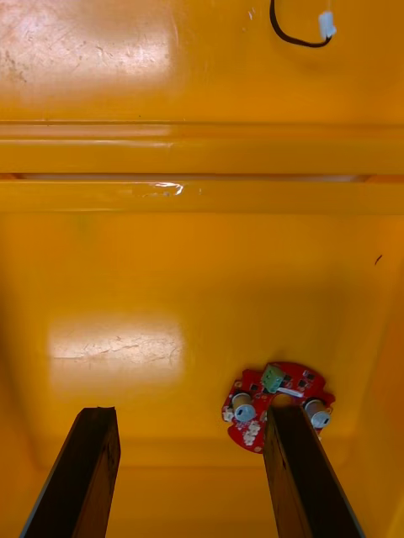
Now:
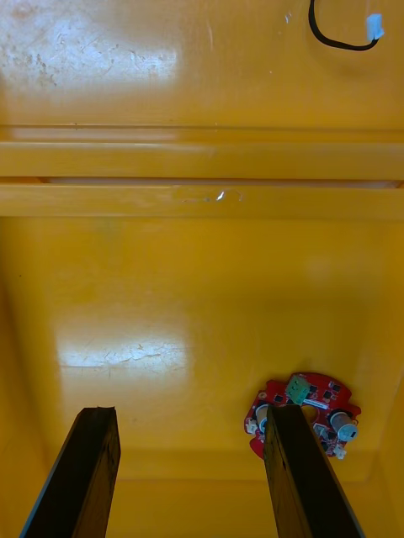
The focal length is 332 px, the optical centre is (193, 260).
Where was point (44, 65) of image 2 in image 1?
[13, 62]
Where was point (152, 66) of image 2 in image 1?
[120, 63]
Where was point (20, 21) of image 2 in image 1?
out of view
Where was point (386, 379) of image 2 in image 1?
[359, 368]
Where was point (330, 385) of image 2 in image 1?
[304, 374]
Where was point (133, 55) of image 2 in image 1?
[100, 51]
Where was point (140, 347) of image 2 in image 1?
[119, 338]
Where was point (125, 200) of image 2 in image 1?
[88, 195]
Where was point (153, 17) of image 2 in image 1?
[119, 14]
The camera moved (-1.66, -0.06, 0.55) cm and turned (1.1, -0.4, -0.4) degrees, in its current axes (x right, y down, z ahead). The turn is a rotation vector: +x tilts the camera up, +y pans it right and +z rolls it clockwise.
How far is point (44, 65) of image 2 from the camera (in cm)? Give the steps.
In image 1: (13, 62)
Lens distortion: too large to triangulate
Depth: about 18.2 cm
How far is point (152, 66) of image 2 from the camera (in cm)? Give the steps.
In image 1: (120, 63)
Lens distortion: small
With the camera's turn undone = (120, 63) rotated by (-1.1, 0.4, 0.4) degrees = (125, 71)
Disparity in x = 125 - 152 = -27 px
Pixels from centre = 125 - 193 = -68 px
Depth = (focal length * move right - pixels from centre * move ahead) / disparity = (332 * (-1.66) - (-68) * 0.55) / (-27) = (-551.12 - (-37.4)) / (-27) = -513.72 / (-27) = 19.0 cm
